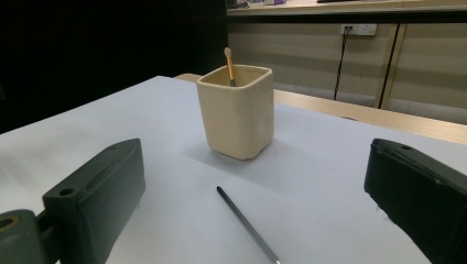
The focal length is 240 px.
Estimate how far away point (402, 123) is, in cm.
40.3
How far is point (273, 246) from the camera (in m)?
0.220
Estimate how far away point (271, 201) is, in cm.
26.6
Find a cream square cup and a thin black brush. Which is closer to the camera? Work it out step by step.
Cream square cup: pixel (237, 110), depth ~ 28.4 cm
Thin black brush: pixel (248, 223), depth ~ 24.2 cm
Comparison: 24.2 < 28.4
Answer: thin black brush
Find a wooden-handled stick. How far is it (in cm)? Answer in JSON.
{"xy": [230, 65], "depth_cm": 34.4}
